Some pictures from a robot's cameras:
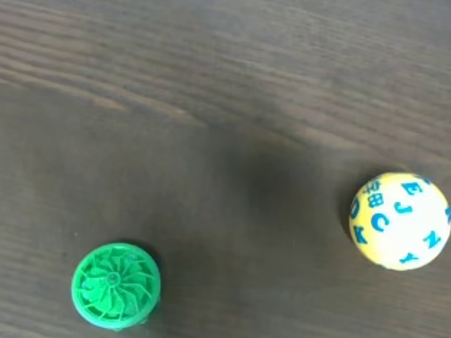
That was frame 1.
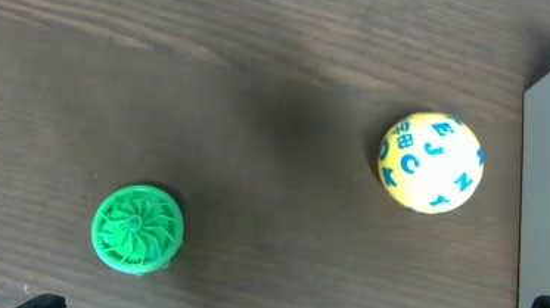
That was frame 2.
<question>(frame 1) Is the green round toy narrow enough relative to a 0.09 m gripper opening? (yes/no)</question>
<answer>Yes.</answer>
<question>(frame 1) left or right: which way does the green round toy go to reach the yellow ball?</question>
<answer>Right.</answer>
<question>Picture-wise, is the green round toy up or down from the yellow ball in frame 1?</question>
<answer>Down.</answer>
